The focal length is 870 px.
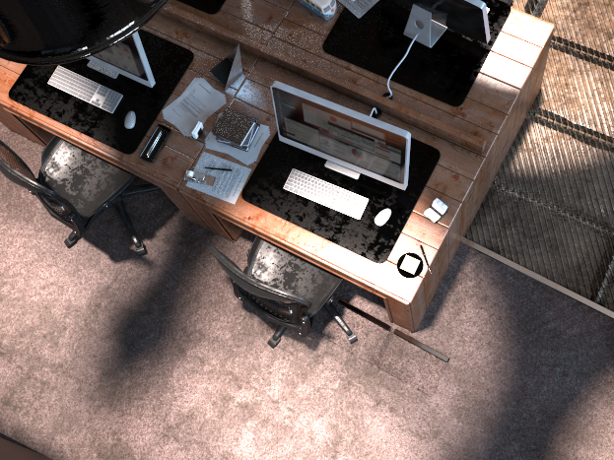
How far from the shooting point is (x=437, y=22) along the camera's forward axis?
457cm

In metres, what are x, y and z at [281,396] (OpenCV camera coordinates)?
(-0.14, 0.94, 4.97)

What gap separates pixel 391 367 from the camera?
491cm

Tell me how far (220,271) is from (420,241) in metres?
1.41

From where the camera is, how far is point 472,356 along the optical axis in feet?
16.0

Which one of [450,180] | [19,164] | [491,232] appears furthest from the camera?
[491,232]

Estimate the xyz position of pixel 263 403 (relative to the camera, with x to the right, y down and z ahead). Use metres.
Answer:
(-0.24, 0.97, 4.97)

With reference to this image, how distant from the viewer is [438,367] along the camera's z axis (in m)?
4.87

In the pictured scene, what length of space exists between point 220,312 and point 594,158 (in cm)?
241

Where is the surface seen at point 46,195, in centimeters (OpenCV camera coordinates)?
(-141, -19, 486)

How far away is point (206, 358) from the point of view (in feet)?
16.7

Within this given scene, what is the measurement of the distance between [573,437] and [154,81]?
296 cm

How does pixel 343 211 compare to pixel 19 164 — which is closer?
pixel 343 211

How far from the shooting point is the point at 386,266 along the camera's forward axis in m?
4.35

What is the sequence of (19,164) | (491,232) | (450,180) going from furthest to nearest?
(491,232) → (19,164) → (450,180)

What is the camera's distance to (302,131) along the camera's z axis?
436 cm

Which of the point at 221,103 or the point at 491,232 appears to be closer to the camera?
the point at 221,103

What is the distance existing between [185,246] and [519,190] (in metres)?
2.03

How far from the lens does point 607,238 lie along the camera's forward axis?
497 cm

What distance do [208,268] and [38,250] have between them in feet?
3.51

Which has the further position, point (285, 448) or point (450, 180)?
point (285, 448)

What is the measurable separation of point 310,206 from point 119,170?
48.3 inches

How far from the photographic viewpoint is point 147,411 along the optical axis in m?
5.06
